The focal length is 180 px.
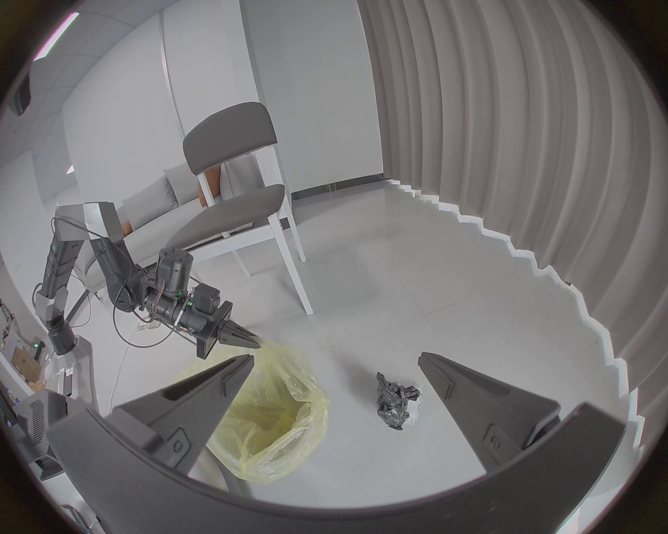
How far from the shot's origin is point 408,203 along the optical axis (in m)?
1.368

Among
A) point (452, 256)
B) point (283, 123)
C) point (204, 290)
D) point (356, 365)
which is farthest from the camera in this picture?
point (283, 123)

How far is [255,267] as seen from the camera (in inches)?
40.85

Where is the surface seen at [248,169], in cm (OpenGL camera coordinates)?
(-63.1, 72.9, -117.4)

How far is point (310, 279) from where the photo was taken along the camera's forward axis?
0.860 metres

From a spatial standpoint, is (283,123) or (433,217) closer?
(433,217)

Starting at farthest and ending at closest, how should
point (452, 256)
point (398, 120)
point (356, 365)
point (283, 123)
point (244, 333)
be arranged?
point (283, 123), point (398, 120), point (452, 256), point (356, 365), point (244, 333)

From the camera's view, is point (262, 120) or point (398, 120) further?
point (398, 120)

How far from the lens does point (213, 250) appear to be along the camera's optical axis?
0.469m

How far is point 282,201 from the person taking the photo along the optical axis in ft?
1.570

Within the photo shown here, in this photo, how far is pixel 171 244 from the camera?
41.9 cm

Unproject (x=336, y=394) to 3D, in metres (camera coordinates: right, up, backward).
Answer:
(0.010, -0.363, -0.449)

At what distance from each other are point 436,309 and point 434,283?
0.436 ft

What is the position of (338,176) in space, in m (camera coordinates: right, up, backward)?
(0.060, 1.011, -1.886)

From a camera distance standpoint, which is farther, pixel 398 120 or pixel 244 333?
pixel 398 120

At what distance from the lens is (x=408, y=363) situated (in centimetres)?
47.9

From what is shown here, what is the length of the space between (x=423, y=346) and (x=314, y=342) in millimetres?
363

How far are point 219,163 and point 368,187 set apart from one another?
1.588 meters

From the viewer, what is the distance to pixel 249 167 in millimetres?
1182

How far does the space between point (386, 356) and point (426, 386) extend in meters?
0.148

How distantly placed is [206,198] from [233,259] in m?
0.567

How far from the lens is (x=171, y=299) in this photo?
21.6 centimetres

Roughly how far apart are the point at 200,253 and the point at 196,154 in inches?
18.29
